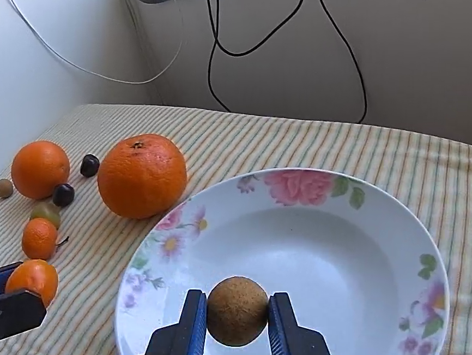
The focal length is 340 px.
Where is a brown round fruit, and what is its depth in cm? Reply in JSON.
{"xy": [238, 301], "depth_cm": 11.8}
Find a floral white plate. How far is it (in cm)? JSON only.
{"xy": [359, 267], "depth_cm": 18.6}
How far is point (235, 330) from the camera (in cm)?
11.6
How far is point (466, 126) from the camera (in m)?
0.391
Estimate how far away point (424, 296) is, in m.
0.145
